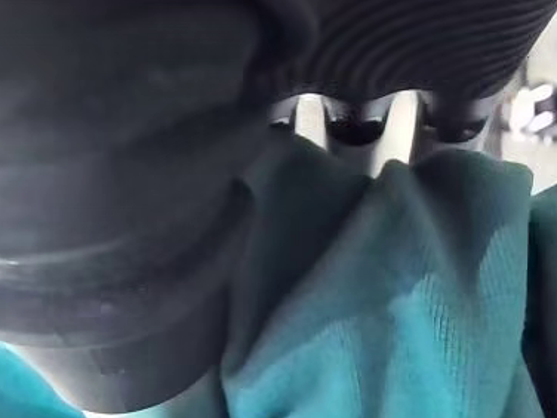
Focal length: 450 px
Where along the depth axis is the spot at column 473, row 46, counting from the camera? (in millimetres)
69 mm
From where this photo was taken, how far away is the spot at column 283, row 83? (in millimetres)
63 mm
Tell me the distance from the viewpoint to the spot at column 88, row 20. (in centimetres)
4.1 cm
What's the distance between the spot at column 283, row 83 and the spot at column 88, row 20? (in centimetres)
2.7 cm
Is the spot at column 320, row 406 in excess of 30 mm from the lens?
yes
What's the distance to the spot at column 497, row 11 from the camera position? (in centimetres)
6.3 cm
